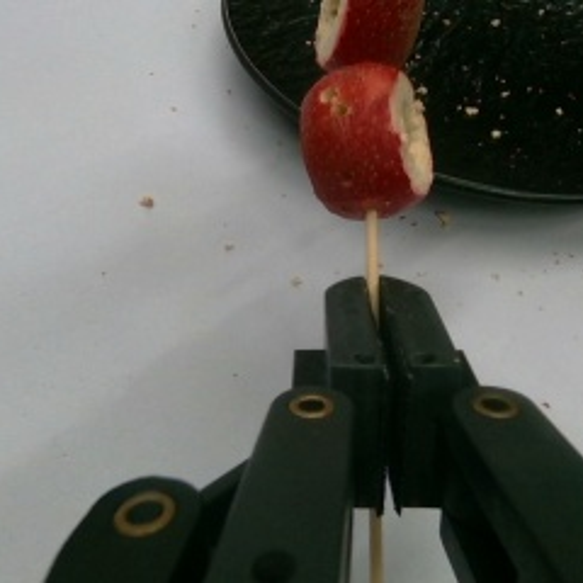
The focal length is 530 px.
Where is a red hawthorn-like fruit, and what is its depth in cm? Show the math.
Position in the image: (365, 151)
Edge pixels: (349, 66), (378, 211)
Span in pixels = sqrt((378 - 349)^2 + (211 - 66)^2) = 148 px
Real span: about 2.5 cm
Depth = focal length * real span / span in pixels = 530 * 2.5 / 148 = 9.0 cm
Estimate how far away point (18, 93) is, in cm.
19.5
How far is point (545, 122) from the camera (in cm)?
19.5
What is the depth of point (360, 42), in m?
0.096
